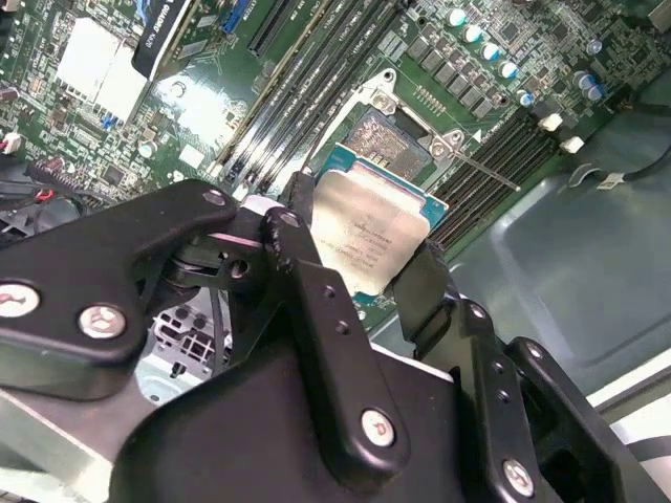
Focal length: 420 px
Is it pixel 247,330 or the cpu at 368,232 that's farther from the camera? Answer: the cpu at 368,232
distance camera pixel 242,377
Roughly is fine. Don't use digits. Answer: seven centimetres
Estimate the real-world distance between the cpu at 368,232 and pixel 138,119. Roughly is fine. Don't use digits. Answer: nineteen centimetres
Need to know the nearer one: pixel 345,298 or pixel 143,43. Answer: pixel 345,298
